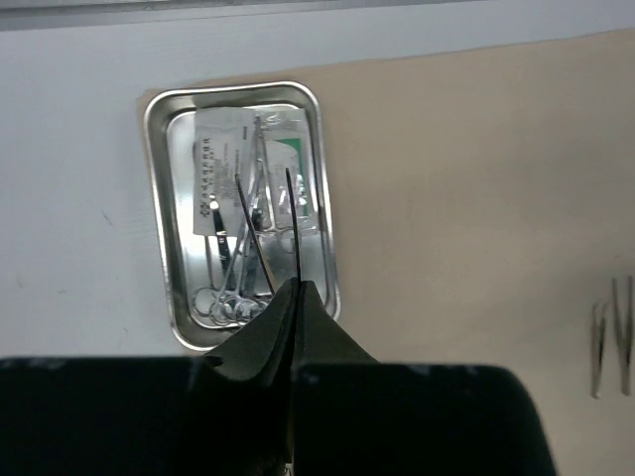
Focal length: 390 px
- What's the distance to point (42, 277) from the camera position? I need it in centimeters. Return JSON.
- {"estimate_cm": 38.5}
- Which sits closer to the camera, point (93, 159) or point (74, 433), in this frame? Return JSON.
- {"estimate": "point (74, 433)"}
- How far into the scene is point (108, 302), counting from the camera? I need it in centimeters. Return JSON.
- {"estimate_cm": 39.3}
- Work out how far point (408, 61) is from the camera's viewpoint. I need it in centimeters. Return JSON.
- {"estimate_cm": 40.5}
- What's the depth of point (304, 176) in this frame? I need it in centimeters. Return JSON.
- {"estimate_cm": 39.7}
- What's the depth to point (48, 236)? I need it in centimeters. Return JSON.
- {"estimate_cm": 38.4}
